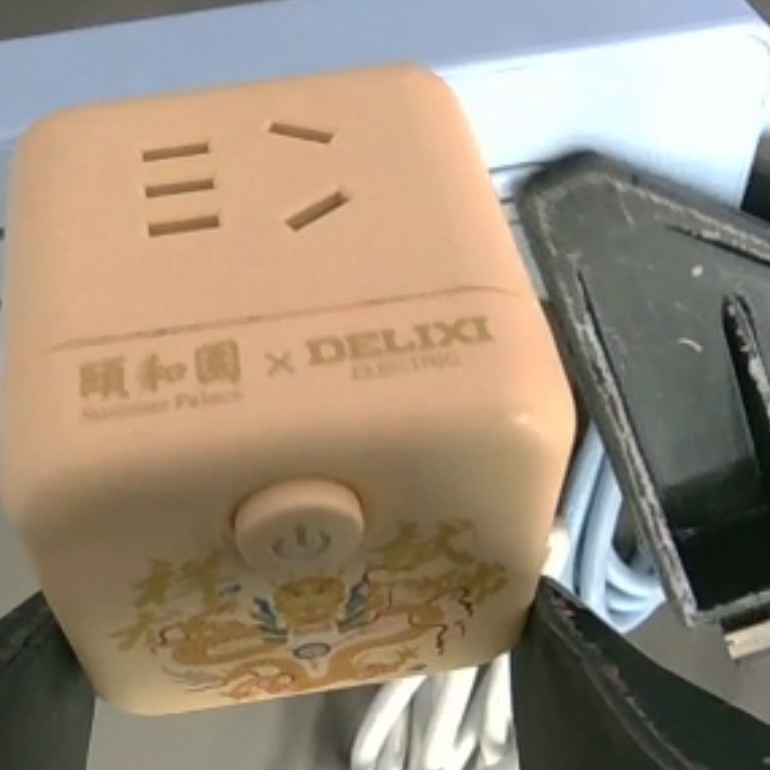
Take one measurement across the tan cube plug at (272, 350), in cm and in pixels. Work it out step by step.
Physical size ≈ 7.2 cm
Endpoints: (235, 88), (320, 687)
Size in the image = sqrt((320 - 235)^2 + (687 - 88)^2) = 605 px
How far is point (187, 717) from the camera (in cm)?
28.9
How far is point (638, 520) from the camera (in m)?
0.174
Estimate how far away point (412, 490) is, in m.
0.103
